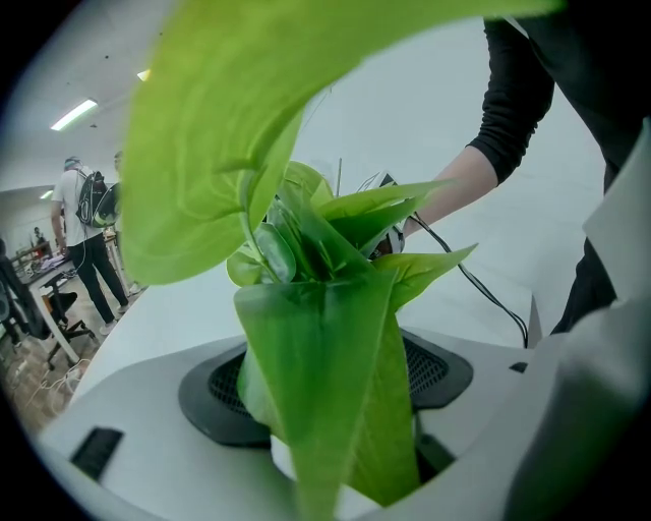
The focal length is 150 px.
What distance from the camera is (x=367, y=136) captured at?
86.0 cm

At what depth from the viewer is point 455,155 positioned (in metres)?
0.42

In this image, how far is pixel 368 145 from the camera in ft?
2.86

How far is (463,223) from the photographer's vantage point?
435 mm
